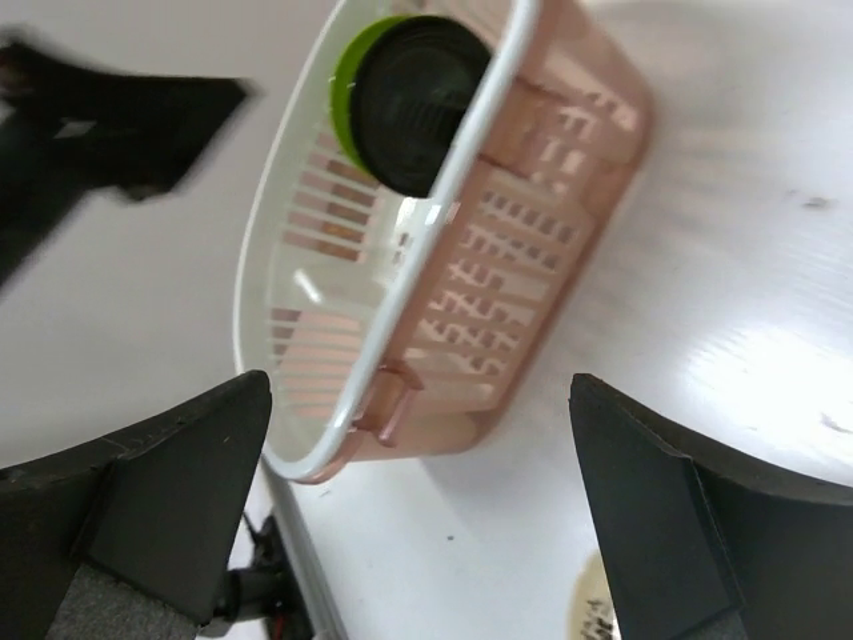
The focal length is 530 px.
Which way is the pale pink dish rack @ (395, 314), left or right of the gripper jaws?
left

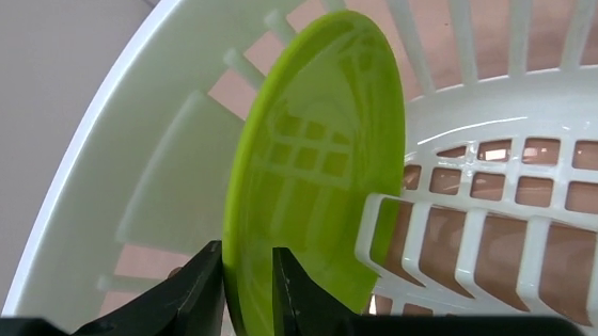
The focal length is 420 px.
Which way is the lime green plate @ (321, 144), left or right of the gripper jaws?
right

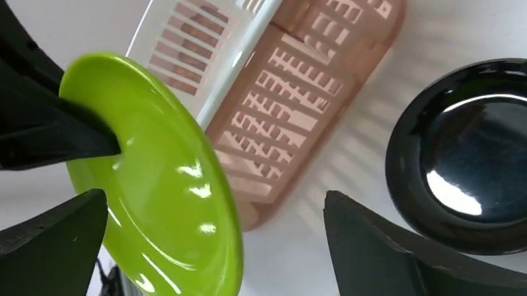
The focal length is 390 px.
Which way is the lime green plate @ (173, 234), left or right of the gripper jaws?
left

